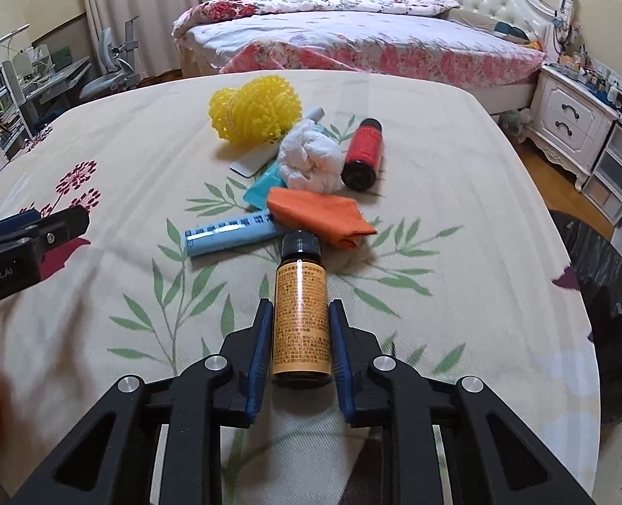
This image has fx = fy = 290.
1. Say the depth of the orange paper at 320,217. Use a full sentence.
The camera sees the orange paper at 320,217 at a depth of 15 cm.
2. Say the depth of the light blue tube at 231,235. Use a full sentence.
The camera sees the light blue tube at 231,235 at a depth of 15 cm.
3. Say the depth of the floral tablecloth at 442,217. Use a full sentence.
The camera sees the floral tablecloth at 442,217 at a depth of 17 cm.
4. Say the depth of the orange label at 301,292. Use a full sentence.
The camera sees the orange label at 301,292 at a depth of 11 cm.
